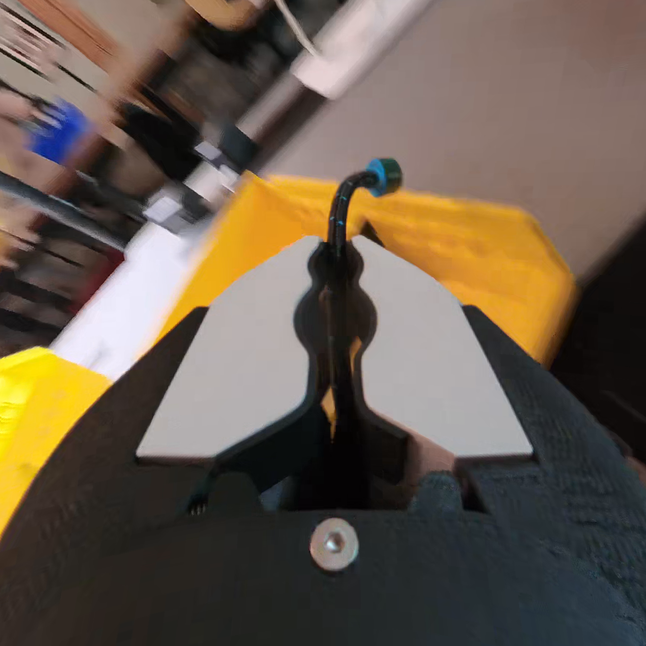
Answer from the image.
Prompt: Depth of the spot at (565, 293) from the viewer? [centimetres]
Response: Looks like 23.4 centimetres.

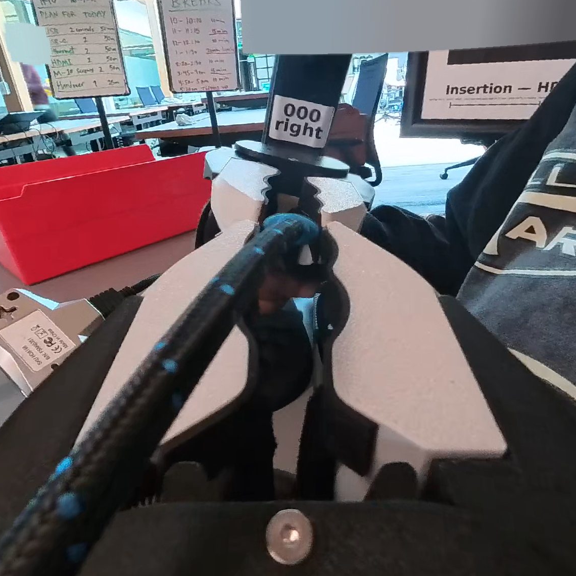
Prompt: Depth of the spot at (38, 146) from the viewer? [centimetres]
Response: Looks like 272.1 centimetres.

